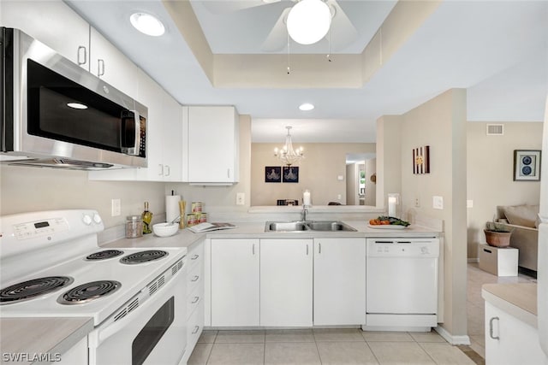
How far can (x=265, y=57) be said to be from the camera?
2133 millimetres

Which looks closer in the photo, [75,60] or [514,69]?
[75,60]

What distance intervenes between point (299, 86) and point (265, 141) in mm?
4365

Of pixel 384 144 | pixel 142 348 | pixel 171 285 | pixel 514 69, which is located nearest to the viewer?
pixel 142 348

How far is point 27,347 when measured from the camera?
0.66m

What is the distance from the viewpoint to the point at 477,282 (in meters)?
3.24

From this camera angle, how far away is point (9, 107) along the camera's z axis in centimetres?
76

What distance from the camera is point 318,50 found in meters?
2.07

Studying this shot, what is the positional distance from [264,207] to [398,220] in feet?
4.78

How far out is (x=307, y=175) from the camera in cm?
671

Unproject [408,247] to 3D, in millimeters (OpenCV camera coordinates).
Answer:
(1180, 573, 2168)

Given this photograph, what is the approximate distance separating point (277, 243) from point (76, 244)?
4.61 ft

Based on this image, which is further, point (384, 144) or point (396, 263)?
point (384, 144)

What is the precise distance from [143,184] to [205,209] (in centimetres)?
76

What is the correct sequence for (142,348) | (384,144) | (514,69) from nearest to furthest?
(142,348) < (514,69) < (384,144)

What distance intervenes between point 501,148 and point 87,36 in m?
5.25

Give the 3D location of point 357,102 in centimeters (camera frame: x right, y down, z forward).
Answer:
(82, -79, 242)

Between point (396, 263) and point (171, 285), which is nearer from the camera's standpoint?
point (171, 285)

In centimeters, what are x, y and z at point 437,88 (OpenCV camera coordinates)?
(139, -80, 209)

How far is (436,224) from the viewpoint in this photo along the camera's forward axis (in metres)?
2.24

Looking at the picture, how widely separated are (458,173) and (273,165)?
16.3 feet

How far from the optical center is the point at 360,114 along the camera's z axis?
2852 millimetres

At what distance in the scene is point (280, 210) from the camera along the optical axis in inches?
109
